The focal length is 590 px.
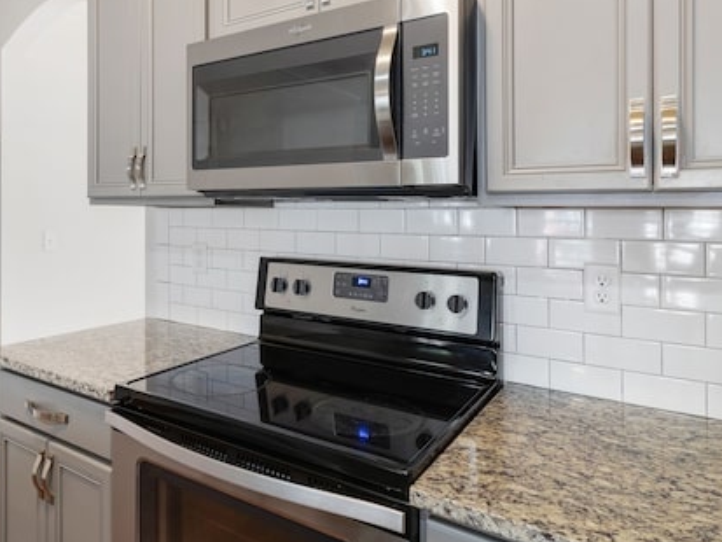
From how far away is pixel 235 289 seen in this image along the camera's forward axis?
199 cm

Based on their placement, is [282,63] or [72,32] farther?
[72,32]

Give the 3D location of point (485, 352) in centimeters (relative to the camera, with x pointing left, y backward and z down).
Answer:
(-29, -148, 20)

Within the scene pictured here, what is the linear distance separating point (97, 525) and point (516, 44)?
4.85 ft

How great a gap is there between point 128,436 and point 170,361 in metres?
0.32

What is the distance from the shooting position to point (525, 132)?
1205mm

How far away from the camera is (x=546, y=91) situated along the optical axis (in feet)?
3.88

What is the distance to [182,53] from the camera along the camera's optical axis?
63.9 inches

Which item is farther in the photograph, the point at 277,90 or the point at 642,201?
the point at 277,90

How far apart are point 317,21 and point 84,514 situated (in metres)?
1.35

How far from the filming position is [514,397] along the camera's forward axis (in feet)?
4.66

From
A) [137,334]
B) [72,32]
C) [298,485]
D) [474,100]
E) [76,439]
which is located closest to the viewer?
[298,485]

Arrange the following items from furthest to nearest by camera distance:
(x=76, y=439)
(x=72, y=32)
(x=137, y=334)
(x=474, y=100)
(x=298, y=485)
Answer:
(x=72, y=32) → (x=137, y=334) → (x=76, y=439) → (x=474, y=100) → (x=298, y=485)

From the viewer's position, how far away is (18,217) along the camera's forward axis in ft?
9.94

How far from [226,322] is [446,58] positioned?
4.00 ft

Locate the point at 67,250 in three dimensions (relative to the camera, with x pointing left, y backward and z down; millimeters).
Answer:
(1765, -3335, -120)

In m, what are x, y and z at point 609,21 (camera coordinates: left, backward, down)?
(-0.45, -1.12, -0.46)

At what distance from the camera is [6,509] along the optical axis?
1.67 m

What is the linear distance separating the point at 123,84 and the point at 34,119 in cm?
172

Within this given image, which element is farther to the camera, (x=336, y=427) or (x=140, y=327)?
(x=140, y=327)

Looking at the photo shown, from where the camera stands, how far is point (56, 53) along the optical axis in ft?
10.4

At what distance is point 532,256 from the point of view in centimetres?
149

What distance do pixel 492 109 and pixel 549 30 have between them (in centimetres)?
18
